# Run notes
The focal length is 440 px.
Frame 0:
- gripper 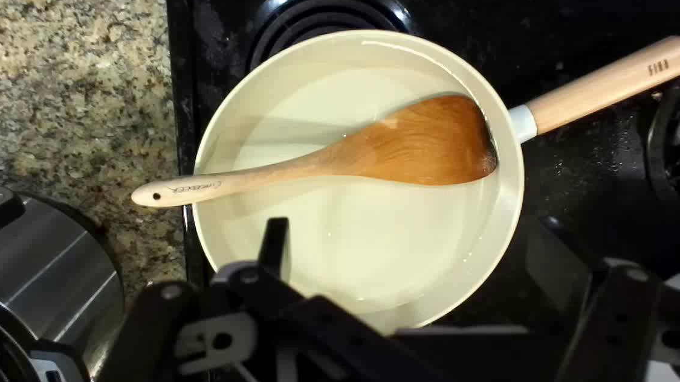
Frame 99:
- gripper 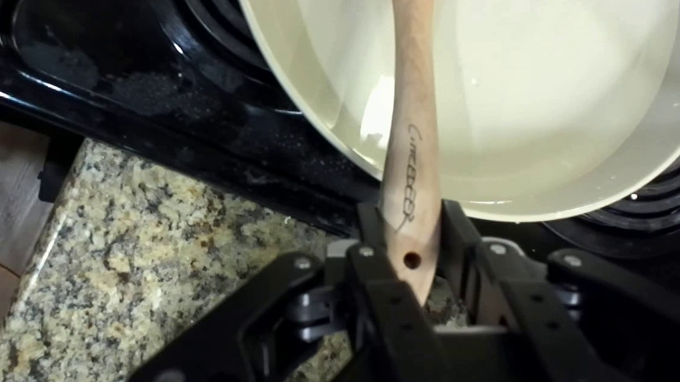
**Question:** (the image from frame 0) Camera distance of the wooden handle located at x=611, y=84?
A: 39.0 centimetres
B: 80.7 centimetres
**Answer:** A

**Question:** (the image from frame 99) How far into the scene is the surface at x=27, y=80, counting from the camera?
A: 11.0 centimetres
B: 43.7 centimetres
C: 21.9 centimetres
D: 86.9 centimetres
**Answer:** C

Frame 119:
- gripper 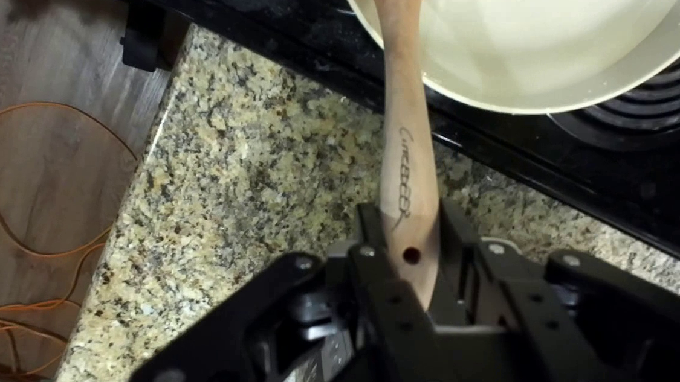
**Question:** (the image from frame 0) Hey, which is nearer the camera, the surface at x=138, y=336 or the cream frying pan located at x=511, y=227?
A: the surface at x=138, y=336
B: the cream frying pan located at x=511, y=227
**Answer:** A

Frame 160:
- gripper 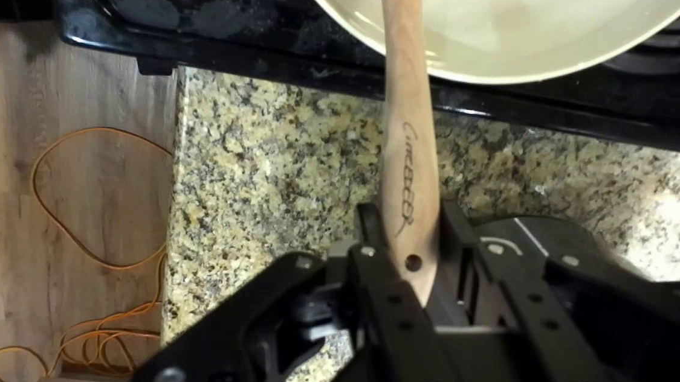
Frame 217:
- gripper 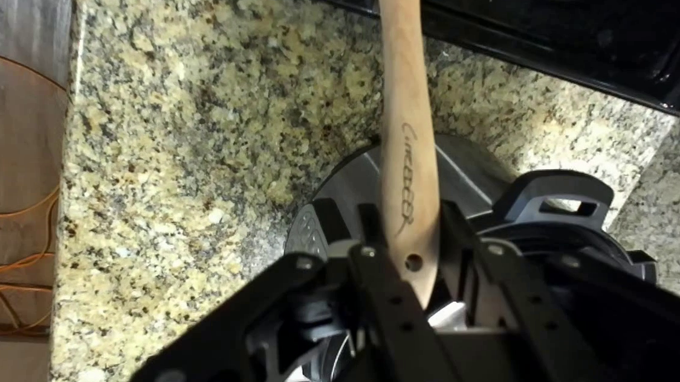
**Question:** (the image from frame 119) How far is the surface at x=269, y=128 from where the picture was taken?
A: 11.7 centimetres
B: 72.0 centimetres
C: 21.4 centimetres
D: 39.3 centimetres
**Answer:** D

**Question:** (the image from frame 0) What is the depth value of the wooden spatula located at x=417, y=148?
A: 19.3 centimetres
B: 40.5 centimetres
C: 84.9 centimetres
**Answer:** B

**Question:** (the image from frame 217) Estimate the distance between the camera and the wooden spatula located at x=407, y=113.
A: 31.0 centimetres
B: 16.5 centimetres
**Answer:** B

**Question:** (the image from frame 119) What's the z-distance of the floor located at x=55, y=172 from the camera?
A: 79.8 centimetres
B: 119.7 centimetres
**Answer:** B

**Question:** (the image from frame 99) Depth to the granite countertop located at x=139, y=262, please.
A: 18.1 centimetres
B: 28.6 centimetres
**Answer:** B

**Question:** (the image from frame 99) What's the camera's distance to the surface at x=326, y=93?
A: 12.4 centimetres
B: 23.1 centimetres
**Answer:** B

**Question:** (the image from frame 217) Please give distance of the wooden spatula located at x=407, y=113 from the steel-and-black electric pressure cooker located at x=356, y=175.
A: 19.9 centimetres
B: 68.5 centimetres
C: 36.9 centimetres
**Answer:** A

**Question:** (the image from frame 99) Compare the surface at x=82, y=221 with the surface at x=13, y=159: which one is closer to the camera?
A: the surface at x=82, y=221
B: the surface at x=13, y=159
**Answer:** A

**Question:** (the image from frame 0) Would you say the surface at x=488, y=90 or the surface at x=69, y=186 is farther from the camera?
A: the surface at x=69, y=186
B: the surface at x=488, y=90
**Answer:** A

